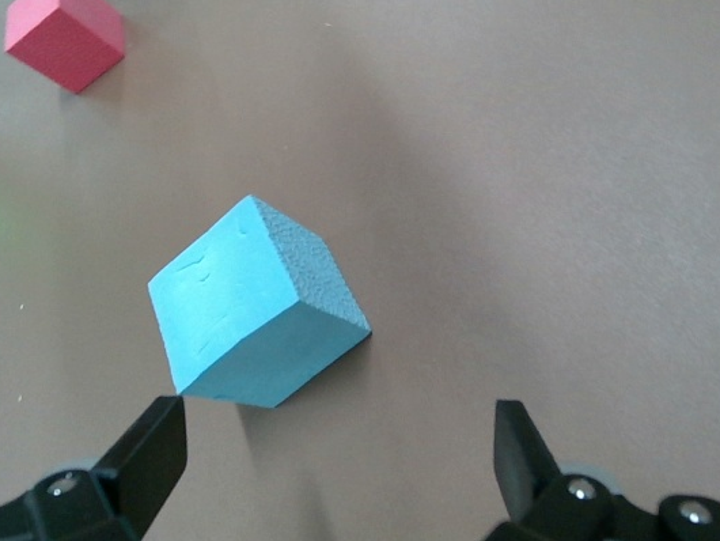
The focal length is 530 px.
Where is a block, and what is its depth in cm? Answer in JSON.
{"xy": [257, 309], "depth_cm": 19.9}
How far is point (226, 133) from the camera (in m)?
0.338
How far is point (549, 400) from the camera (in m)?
0.197
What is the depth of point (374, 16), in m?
0.318
